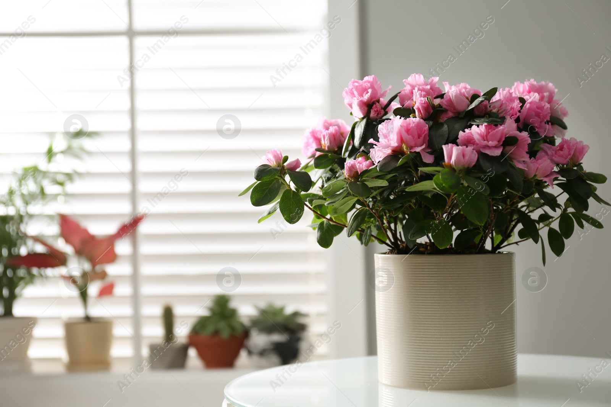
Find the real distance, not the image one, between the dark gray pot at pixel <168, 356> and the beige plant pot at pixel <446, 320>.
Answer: 732 mm
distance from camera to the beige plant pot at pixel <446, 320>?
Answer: 774 mm
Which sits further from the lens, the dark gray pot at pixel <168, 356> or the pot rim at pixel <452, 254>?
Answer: the dark gray pot
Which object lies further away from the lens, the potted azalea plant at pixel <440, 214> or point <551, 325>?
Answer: point <551, 325>
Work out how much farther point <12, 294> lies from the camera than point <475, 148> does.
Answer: 658 mm
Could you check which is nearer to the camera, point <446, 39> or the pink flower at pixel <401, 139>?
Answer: the pink flower at pixel <401, 139>
